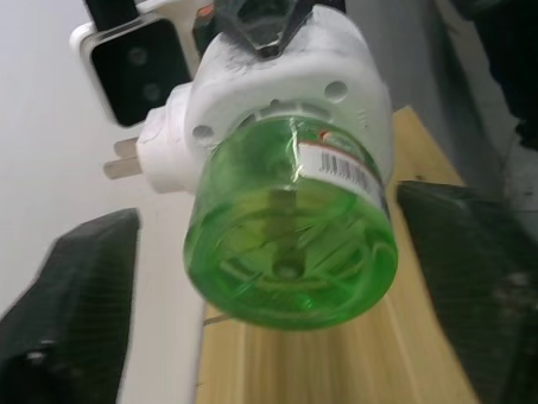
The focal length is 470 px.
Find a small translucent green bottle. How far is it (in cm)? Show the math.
Location: (291, 248)
Edges: (273, 326), (322, 122)
Apparent size = √((322 - 273)² + (326 - 122)²) = 210 px
True size ≈ 4.6 cm
Depth = focal length · true size / apparent size = 470 · 4.6 / 210 = 10.3 cm
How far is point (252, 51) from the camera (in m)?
0.11
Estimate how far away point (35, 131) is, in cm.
40.4
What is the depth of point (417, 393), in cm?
29.9
